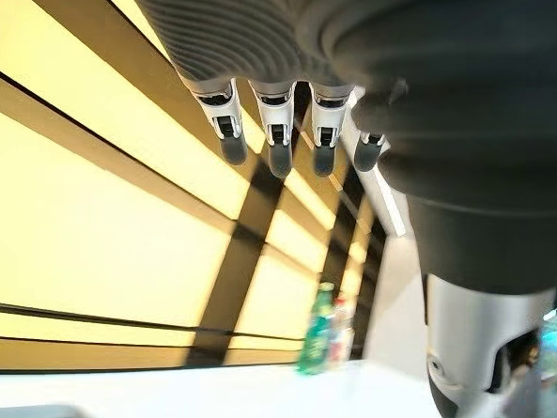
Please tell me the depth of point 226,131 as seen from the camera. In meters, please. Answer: 0.146 m
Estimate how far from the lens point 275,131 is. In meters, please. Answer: 0.158 m
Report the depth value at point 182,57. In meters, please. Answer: 0.085 m
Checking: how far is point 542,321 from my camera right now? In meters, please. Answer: 0.094 m
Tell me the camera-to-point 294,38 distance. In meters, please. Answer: 0.072 m
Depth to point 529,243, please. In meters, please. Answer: 0.071 m
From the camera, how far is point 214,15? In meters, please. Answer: 0.070 m
